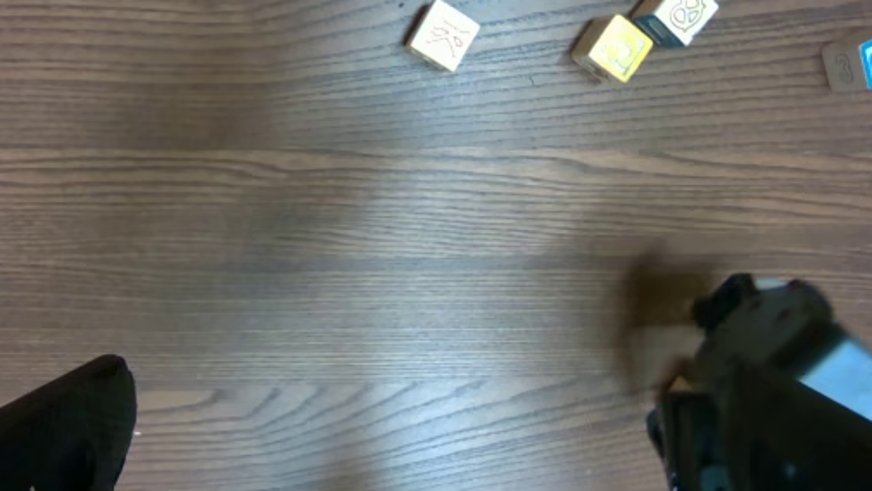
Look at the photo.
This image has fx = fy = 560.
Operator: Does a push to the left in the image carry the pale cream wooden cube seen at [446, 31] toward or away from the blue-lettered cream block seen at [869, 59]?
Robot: Away from.
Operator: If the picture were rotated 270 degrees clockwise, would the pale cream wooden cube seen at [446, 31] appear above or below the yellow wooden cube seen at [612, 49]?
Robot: Below.
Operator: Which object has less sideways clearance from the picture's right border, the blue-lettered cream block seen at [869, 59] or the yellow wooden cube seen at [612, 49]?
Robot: The blue-lettered cream block.
